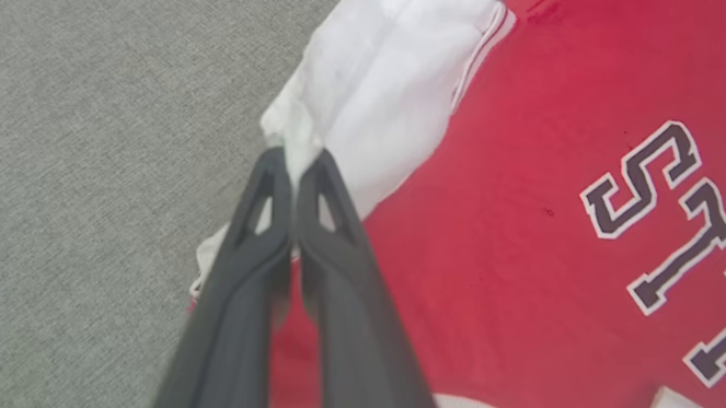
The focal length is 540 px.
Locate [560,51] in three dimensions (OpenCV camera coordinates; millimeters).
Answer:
(96, -75, 263)

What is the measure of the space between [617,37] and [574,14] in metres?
0.02

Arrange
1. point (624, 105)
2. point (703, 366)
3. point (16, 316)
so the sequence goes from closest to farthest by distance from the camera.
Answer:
point (16, 316) → point (703, 366) → point (624, 105)

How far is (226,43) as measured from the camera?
0.25 metres

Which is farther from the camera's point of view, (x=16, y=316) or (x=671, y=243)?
(x=671, y=243)

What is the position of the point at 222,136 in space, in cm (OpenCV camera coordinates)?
(-6.3, -3.0, 23.6)

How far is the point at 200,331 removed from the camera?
69 millimetres

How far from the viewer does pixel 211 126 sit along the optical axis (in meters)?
0.24

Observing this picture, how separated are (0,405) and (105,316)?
46 millimetres

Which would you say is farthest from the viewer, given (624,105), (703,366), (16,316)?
(624,105)

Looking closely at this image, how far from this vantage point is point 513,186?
239 millimetres

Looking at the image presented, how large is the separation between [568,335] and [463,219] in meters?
0.06

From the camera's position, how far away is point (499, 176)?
24.0 cm

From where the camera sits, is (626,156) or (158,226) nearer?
(158,226)

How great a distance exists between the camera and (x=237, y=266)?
77mm

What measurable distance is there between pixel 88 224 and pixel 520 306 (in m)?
0.18

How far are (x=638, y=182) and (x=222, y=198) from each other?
7.18 inches

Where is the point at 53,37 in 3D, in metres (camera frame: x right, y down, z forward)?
(-0.158, -0.084, 0.251)

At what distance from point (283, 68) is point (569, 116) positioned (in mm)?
136

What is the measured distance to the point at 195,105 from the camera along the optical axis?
239mm

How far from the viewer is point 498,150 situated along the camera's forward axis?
244mm

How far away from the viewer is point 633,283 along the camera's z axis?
0.767ft

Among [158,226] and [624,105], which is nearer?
[158,226]
